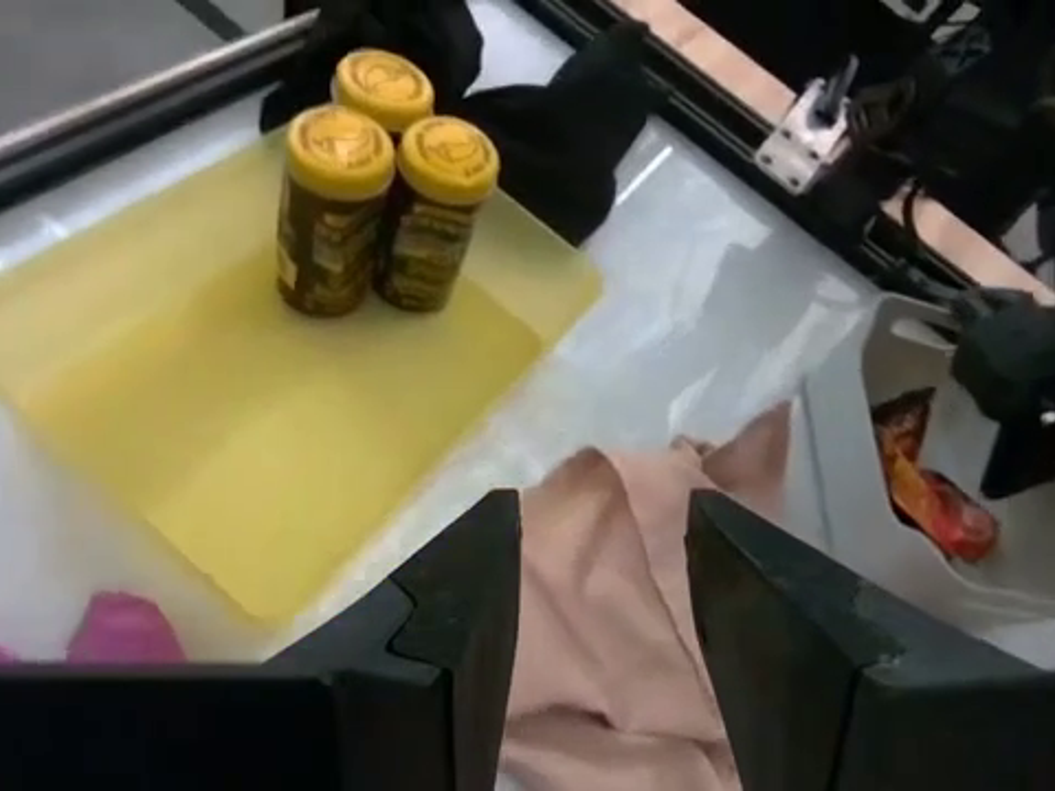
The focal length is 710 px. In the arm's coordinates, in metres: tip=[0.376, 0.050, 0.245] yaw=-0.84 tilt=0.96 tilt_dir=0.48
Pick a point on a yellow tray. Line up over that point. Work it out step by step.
Yellow tray: pixel (260, 420)
Going straight down, the gripper lands at: (377, 741)
Gap right in the image ≈ -0.079 m
Gap up in the image ≈ 0.144 m
Image right, in the arm's axes = (cos(yaw), sin(yaw)) = (cos(-0.84), sin(-0.84)) = (0.667, -0.745)
Image up, in the arm's axes = (-sin(yaw), cos(yaw)) = (0.745, 0.667)
Move = gap right × image right + gap up × image up = -0.079 × (0.667, -0.745) + 0.144 × (0.745, 0.667) = (0.055, 0.155) m
Goal = tip + move = (0.376, 0.050) + (0.055, 0.155) = (0.431, 0.205) m
Distance to move = √(0.055² + 0.155²) = 0.164 m
Already lined up (within 0.02 m)? 0.164 ≥ 0.02, so no
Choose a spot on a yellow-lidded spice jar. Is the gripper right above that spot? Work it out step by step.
Yellow-lidded spice jar: pixel (337, 179)
Going straight down, the gripper lands at: (377, 741)
Gap right in the image ≈ -0.060 m
Gap up in the image ≈ 0.210 m
Image right, in the arm's axes = (cos(yaw), sin(yaw)) = (cos(-0.84), sin(-0.84)) = (0.667, -0.745)
Image up, in the arm's axes = (-sin(yaw), cos(yaw)) = (0.745, 0.667)
Move = gap right × image right + gap up × image up = -0.060 × (0.667, -0.745) + 0.210 × (0.745, 0.667) = (0.116, 0.185) m
Goal = tip + move = (0.376, 0.050) + (0.116, 0.185) = (0.492, 0.235) m
Distance to move = √(0.116² + 0.185²) = 0.218 m
Lined up (within 0.02 m)? 0.218 ≥ 0.02, so no
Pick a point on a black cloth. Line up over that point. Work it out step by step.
Black cloth: pixel (563, 124)
Going straight down, the gripper lands at: (377, 741)
Gap right in the image ≈ 0.065 m
Gap up in the image ≈ 0.361 m
Image right, in the arm's axes = (cos(yaw), sin(yaw)) = (cos(-0.84), sin(-0.84)) = (0.667, -0.745)
Image up, in the arm's axes = (-sin(yaw), cos(yaw)) = (0.745, 0.667)
Move = gap right × image right + gap up × image up = 0.065 × (0.667, -0.745) + 0.361 × (0.745, 0.667) = (0.312, 0.192) m
Goal = tip + move = (0.376, 0.050) + (0.312, 0.192) = (0.688, 0.242) m
Distance to move = √(0.312² + 0.192²) = 0.366 m
Already lined up (within 0.02 m)? 0.366 ≥ 0.02, so no
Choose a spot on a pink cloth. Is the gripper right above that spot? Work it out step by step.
Pink cloth: pixel (616, 728)
Going straight down, the gripper lands at: (377, 741)
Gap right in the image ≈ 0.107 m
Gap up in the image ≈ 0.007 m
Image right, in the arm's axes = (cos(yaw), sin(yaw)) = (cos(-0.84), sin(-0.84)) = (0.667, -0.745)
Image up, in the arm's axes = (-sin(yaw), cos(yaw)) = (0.745, 0.667)
Move = gap right × image right + gap up × image up = 0.107 × (0.667, -0.745) + 0.007 × (0.745, 0.667) = (0.077, -0.075) m
Goal = tip + move = (0.376, 0.050) + (0.077, -0.075) = (0.453, -0.025) m
Distance to move = √(0.077² + (-0.075)²) = 0.107 m
Lined up (within 0.02 m)? 0.107 ≥ 0.02, so no
